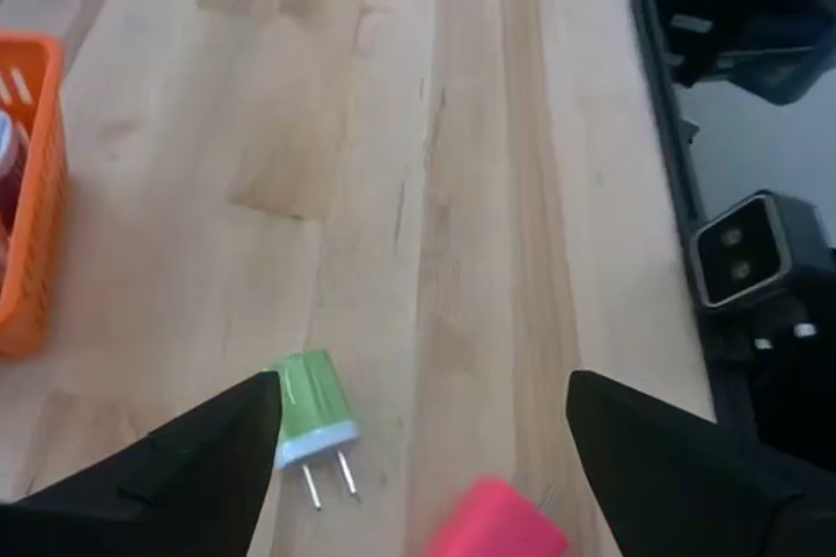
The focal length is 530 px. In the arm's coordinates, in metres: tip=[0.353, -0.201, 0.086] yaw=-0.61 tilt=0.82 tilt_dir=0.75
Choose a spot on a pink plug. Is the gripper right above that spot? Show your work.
Pink plug: at (494, 535)
Spot straight below the gripper: (353, 462)
Offset right in the picture ≈ 0.040 m
Offset up in the picture ≈ -0.026 m
Picture right, in the arm's axes = (cos(yaw), sin(yaw)) = (cos(-0.61), sin(-0.61)) = (0.820, -0.573)
Picture up, in the arm's axes = (-sin(yaw), cos(yaw)) = (0.573, 0.820)
Move = offset right × picture right + offset up × picture up = 0.040 × (0.820, -0.573) + (-0.026) × (0.573, 0.820) = (0.018, -0.044) m
New position = tip + move = (0.353, -0.201) + (0.018, -0.044) = (0.371, -0.245) m
Distance to move = √(0.018² + (-0.044)²) = 0.048 m
Lined up (within 0.02 m)? 0.048 ≥ 0.02, so no
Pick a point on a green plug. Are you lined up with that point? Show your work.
Green plug: at (310, 407)
Spot straight below the gripper: (353, 462)
Offset right in the picture ≈ -0.018 m
Offset up in the picture ≈ 0.012 m
Picture right, in the arm's axes = (cos(yaw), sin(yaw)) = (cos(-0.61), sin(-0.61)) = (0.820, -0.573)
Picture up, in the arm's axes = (-sin(yaw), cos(yaw)) = (0.573, 0.820)
Move = offset right × picture right + offset up × picture up = -0.018 × (0.820, -0.573) + 0.012 × (0.573, 0.820) = (-0.008, 0.020) m
New position = tip + move = (0.353, -0.201) + (-0.008, 0.020) = (0.345, -0.181) m
Distance to move = √((-0.008)² + 0.020²) = 0.022 m
Lined up (within 0.02 m)? 0.022 ≥ 0.02, so no
